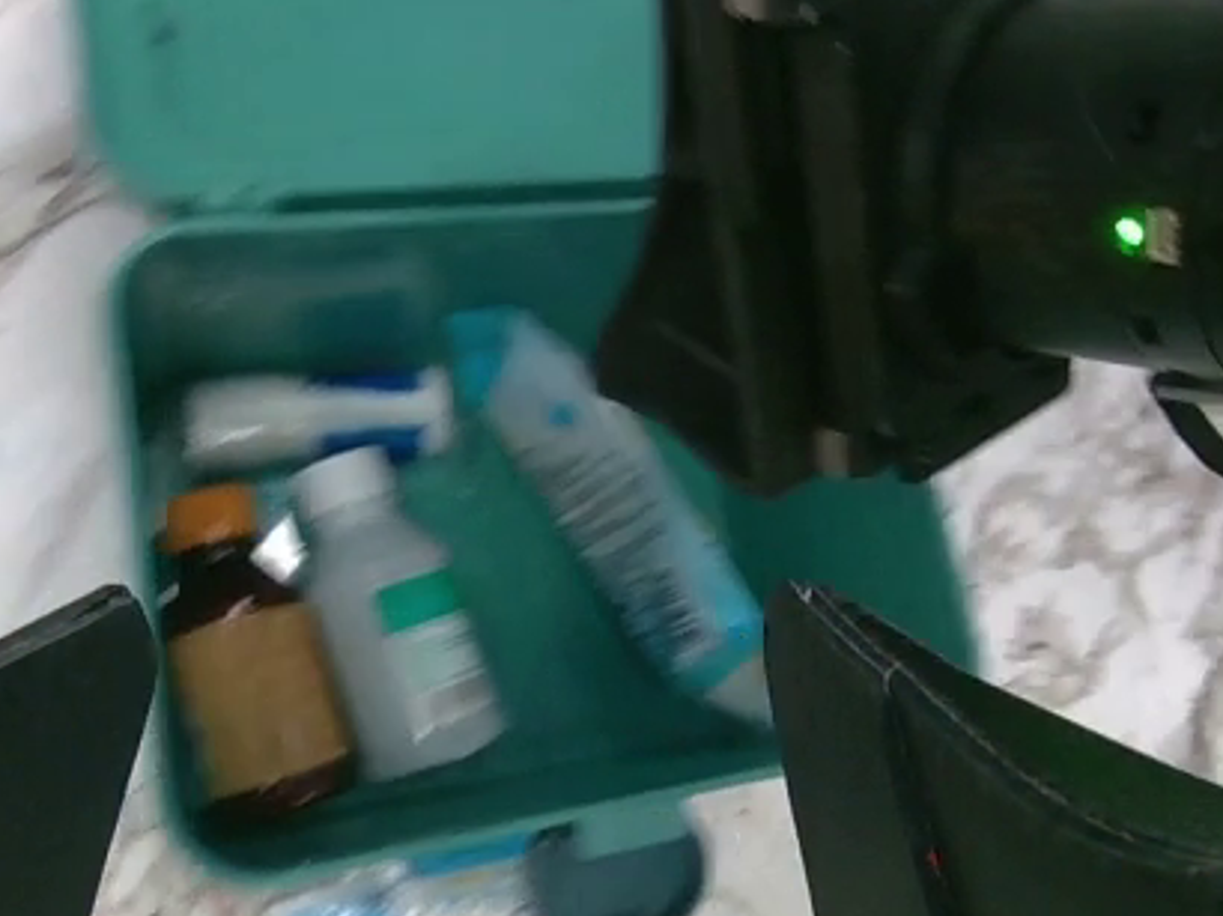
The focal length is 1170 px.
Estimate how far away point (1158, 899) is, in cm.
6.2
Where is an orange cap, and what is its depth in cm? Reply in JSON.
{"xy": [213, 514], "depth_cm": 35.3}
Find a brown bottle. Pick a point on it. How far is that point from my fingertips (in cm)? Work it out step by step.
Where the fingertips would meet: at (455, 609), depth ~ 14.9 cm
Brown bottle: at (240, 628), depth ~ 34.0 cm
Forward = object depth - fingertip depth = 34.0 - 14.9 = 19.1 cm
Right of the fingertips ~ -7.2 cm
Down from the fingertips ~ 2.9 cm
Straight-line distance = sqrt(forward**2 + right**2 + down**2) = sqrt(19.1**2 + (-7.2)**2 + 2.9**2) = 20.6 cm
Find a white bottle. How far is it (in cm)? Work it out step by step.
Pixel: (398, 628)
Opposite edges: (337, 458), (439, 764)
Size in the image = sqrt((439 - 337)**2 + (764 - 458)**2) = 323 px
True size ~ 9.8 cm
Distance from the camera = focal length * true size / size in the image = 1170 * 9.8 / 323 = 35.5 cm
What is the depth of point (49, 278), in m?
0.394
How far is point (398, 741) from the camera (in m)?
0.344
